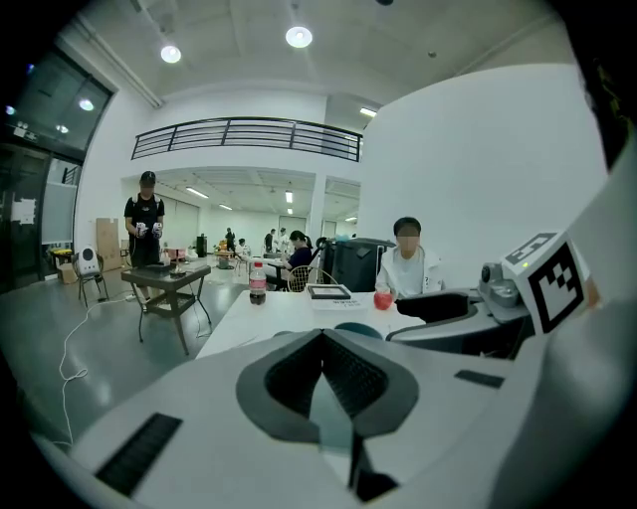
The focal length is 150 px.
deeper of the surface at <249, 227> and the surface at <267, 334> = The surface at <249, 227>.
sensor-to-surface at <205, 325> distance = 138 centimetres.
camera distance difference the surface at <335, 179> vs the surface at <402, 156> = 120 centimetres.
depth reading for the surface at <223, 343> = 30 centimetres.
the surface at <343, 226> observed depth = 568 centimetres.
